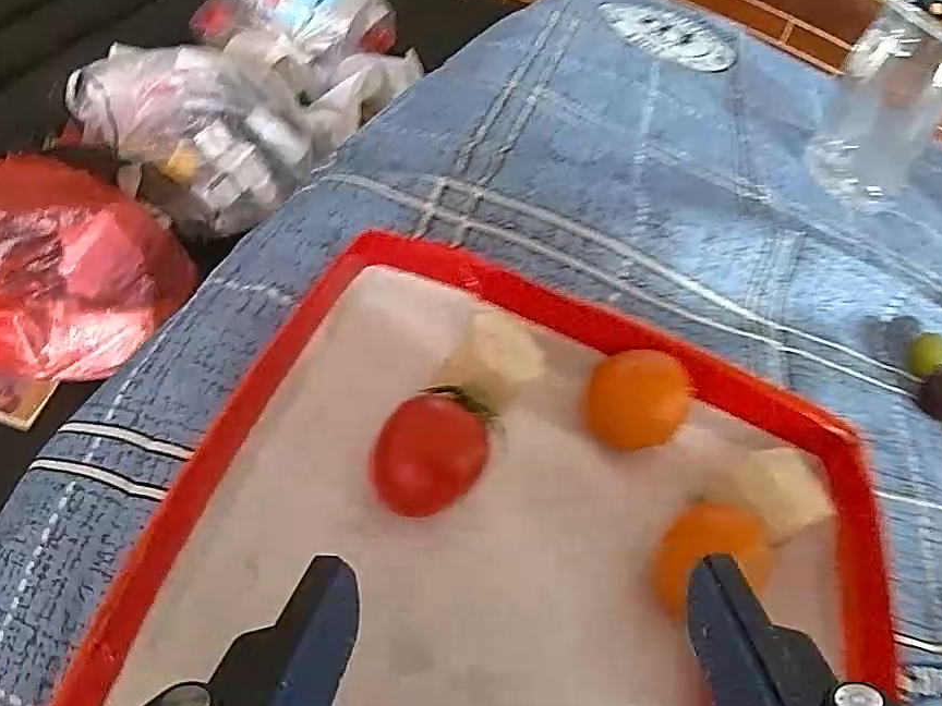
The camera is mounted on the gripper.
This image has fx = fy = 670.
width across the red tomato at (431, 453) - 3.5 cm
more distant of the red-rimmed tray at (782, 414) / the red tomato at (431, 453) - the red-rimmed tray
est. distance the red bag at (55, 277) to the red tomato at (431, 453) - 49.2 cm
